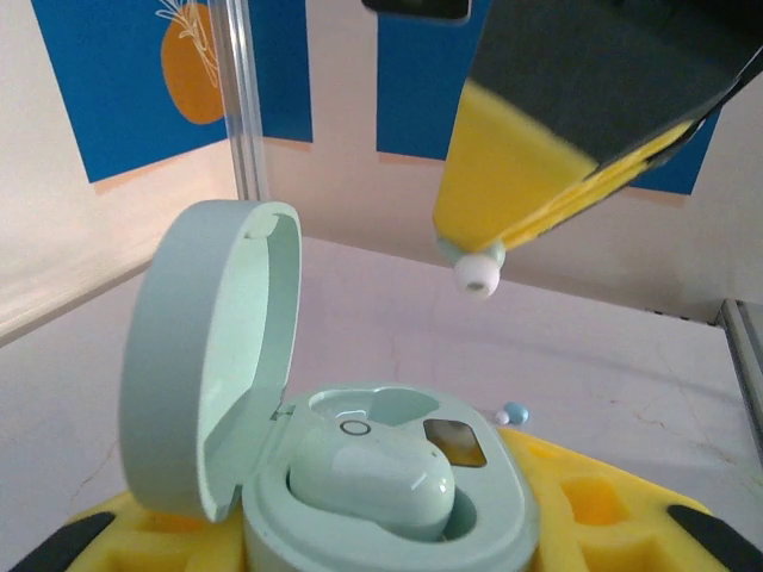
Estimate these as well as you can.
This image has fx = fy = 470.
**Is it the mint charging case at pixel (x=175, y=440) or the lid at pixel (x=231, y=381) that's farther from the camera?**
the lid

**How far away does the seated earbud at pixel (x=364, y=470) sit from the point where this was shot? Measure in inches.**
2 inches

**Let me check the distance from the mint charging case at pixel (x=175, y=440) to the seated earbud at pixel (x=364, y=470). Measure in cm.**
2 centimeters

